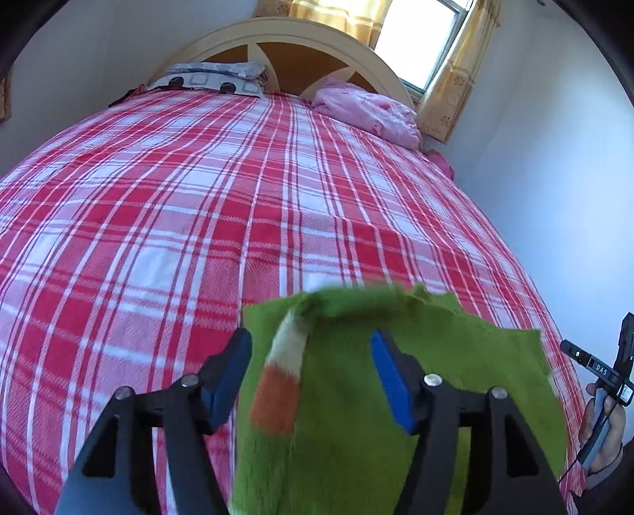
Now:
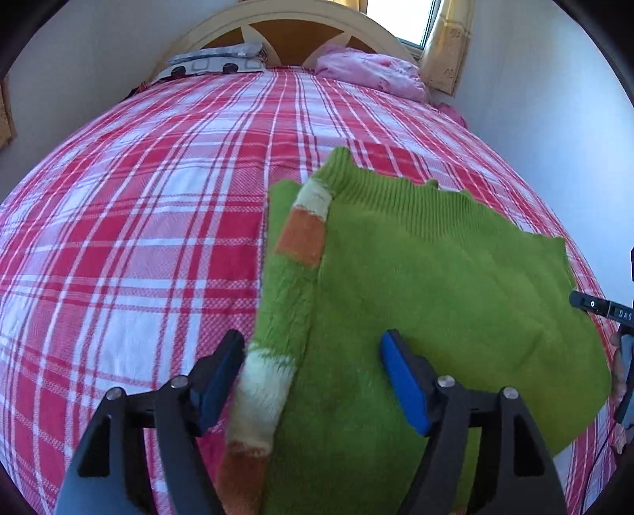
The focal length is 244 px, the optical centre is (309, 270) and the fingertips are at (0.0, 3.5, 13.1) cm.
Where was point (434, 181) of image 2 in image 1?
[420, 284]
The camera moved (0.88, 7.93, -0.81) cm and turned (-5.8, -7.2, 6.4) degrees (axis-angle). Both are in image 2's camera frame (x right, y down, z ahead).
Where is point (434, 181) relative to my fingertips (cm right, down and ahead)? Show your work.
Same point in image 1: (420, 284)
Lens distortion: too large to triangulate
Estimated depth ≈ 23.0 cm
Right of the camera ≈ 13.8 cm
Down from the camera ≈ -9.9 cm
From the fingertips = (right, down, depth) - fingertips = (13.8, -9.9, 23.0) - (0.0, 3.5, 13.1) = (13.8, -13.4, 9.9) cm
Would the fingertips close on that exact spot? no
